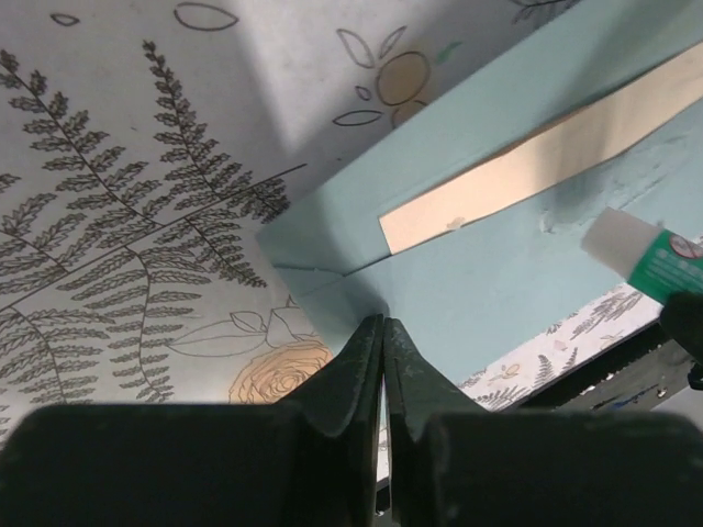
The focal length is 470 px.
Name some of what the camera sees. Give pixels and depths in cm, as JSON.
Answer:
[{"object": "glue stick", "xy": [678, 264], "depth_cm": 12.1}, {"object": "narrow strip", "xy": [579, 136], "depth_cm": 13.3}]

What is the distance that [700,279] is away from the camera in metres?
0.12

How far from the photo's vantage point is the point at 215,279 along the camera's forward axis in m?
0.12

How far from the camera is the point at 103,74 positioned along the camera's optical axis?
0.263ft

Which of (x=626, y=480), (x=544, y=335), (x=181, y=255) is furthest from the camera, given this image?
(x=544, y=335)

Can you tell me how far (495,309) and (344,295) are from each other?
0.07 meters

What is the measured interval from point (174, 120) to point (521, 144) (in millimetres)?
87

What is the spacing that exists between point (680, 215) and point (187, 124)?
0.20 meters

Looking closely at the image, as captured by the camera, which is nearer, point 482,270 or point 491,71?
point 491,71

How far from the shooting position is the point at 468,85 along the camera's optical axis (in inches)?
4.25

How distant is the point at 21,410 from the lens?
11.7 centimetres

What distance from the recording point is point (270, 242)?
0.375 feet

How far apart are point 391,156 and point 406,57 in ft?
0.07

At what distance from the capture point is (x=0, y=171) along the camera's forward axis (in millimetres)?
83

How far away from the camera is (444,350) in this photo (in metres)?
0.18

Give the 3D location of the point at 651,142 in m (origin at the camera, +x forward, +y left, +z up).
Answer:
(0.149, -0.100, 0.040)

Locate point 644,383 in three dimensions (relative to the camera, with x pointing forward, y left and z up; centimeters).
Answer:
(32.0, -21.0, -8.6)

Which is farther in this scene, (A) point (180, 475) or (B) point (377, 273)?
(B) point (377, 273)
